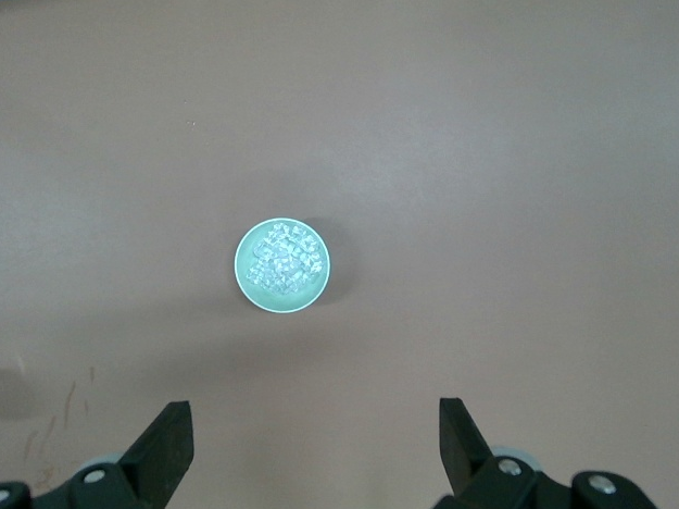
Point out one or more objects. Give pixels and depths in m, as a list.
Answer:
- bowl (284, 265): 0.617 m

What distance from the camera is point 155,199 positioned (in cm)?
63.6

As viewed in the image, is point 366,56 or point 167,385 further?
point 167,385

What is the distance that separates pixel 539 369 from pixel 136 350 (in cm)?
63.4

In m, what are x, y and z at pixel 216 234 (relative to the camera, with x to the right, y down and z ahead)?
(-0.186, -0.031, 0.641)

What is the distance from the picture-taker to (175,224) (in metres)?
0.639

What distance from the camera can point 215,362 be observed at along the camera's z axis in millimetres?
657

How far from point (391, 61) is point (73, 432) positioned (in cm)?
75.8

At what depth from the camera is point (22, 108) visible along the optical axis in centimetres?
62.5

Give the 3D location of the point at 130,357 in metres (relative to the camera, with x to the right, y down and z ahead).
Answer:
(-0.326, 0.161, 0.656)

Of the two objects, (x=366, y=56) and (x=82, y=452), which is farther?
(x=82, y=452)

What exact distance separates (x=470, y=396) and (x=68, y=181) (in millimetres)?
703

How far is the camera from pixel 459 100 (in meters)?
0.622

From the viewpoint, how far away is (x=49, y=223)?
25.14 inches

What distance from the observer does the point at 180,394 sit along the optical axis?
661mm

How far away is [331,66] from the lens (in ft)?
2.029

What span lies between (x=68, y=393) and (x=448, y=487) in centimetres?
62.4
